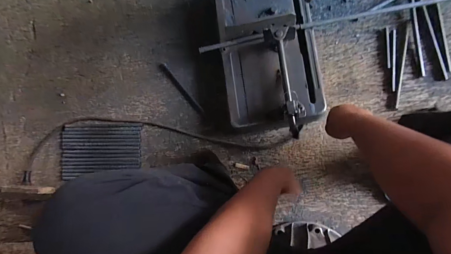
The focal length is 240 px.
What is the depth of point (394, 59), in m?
0.65
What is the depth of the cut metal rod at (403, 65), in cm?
64.3
